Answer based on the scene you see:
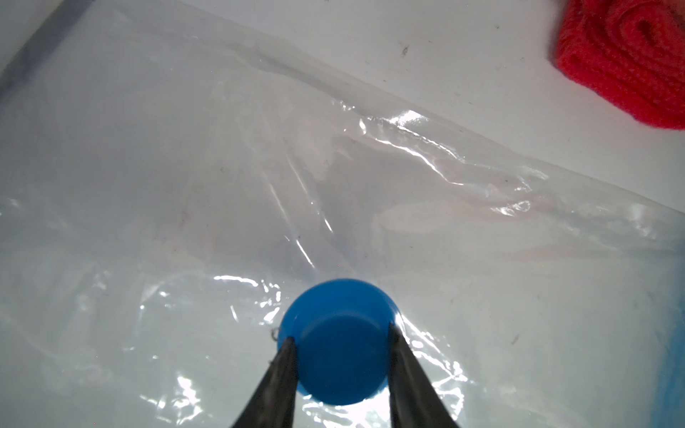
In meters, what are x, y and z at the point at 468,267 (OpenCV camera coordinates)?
(0.085, 0.036, 0.160)

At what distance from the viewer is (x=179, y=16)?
15.2 cm

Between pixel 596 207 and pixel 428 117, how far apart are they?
136 mm

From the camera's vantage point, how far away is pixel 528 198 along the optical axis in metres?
0.167

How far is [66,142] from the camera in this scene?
142 millimetres

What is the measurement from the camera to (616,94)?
174mm

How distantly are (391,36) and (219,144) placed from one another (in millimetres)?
133

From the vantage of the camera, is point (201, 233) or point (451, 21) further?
point (451, 21)

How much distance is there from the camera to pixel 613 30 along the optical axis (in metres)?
0.150

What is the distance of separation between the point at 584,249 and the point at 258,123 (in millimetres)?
237

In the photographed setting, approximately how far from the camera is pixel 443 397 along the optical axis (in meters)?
0.155

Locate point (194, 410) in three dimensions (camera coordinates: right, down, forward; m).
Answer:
(-0.087, 0.111, 0.141)

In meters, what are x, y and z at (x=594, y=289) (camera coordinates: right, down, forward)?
(0.178, 0.053, 0.168)

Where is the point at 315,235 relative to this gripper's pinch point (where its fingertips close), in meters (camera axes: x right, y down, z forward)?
(-0.016, -0.035, 0.058)

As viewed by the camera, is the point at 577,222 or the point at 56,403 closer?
the point at 56,403

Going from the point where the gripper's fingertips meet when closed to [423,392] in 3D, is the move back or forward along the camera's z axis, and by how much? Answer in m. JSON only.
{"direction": "back", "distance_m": 0.029}

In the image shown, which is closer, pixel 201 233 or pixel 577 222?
pixel 201 233

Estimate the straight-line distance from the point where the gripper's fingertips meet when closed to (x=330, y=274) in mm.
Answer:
59

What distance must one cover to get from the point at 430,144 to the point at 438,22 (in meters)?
0.082

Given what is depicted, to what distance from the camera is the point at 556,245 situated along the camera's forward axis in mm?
167

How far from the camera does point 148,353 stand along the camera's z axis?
140 millimetres

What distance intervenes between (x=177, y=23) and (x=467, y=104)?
195mm

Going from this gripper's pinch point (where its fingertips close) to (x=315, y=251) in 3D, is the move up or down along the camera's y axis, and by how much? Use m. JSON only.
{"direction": "up", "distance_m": 0.025}

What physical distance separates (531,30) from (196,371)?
12.24 inches

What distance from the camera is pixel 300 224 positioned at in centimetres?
15.2
